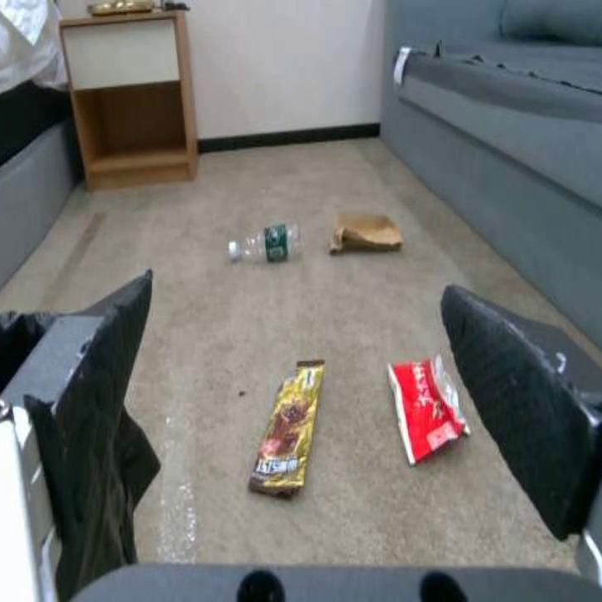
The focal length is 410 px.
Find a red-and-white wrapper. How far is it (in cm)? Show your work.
Pixel: (425, 394)
Edges: (412, 362), (439, 448)
Apparent size = √((439 - 412)² + (448 - 362)²) = 90 px
Physical size ≈ 14.2 cm
Distance from the camera = focal length · physical size / apparent size = 410 · 14.2 / 90 = 64.7 cm
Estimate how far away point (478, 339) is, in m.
0.109
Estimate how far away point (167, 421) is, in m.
0.667
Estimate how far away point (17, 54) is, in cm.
108.7
